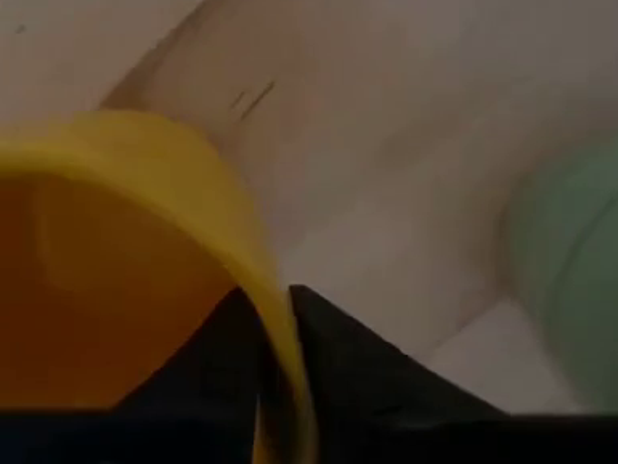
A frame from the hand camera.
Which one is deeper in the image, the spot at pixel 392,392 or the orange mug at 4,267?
the orange mug at 4,267

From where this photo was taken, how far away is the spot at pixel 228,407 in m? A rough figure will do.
~0.06m

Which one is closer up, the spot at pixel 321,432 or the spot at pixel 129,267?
the spot at pixel 321,432

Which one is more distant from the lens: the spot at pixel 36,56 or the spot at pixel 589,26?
the spot at pixel 589,26

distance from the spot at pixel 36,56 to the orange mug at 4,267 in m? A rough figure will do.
~0.06m

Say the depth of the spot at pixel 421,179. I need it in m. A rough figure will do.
~0.17m

